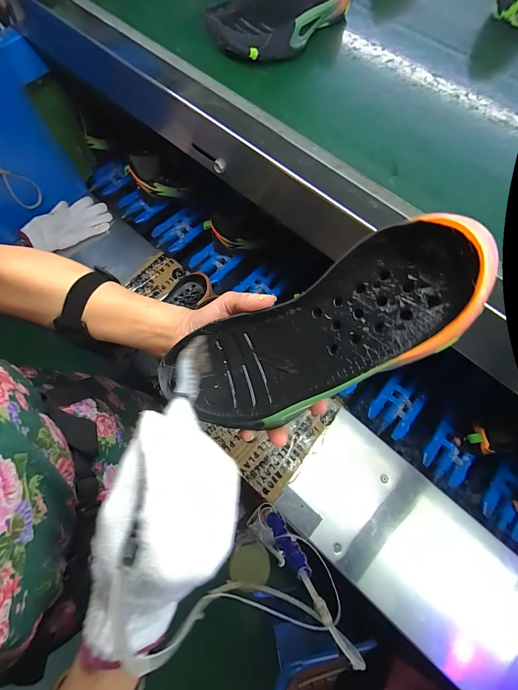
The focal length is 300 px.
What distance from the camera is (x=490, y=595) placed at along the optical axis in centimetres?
120.0

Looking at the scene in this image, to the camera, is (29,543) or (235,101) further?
(235,101)

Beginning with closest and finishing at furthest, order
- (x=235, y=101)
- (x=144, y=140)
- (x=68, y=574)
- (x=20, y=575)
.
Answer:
(x=20, y=575) → (x=68, y=574) → (x=235, y=101) → (x=144, y=140)

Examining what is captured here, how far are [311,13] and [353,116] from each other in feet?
0.495

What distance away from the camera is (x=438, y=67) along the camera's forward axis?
1.468 ft

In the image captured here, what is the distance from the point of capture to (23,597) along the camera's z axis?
0.186m

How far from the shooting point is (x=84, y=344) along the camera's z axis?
343mm

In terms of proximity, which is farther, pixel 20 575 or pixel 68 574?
pixel 68 574

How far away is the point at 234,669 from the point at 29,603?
1434 millimetres

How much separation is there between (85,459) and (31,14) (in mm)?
682

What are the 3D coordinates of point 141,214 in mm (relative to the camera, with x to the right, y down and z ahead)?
(-326, -361, 819)

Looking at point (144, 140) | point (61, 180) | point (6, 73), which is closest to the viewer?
point (6, 73)

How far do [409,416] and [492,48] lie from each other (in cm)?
63.2

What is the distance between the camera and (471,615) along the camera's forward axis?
3.773 ft

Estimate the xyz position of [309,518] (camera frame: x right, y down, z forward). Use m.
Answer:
(0.094, 0.319, 0.545)

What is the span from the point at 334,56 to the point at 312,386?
46.1 cm

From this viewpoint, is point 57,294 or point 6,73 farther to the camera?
point 6,73

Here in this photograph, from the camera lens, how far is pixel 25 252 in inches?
12.18

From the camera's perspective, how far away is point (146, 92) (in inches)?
15.47

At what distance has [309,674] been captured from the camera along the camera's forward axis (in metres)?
0.667

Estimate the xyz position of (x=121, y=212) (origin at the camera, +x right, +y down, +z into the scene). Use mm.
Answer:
(-378, -364, 812)

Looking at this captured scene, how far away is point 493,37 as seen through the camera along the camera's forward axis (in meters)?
0.432

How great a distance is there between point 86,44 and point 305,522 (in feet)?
2.688
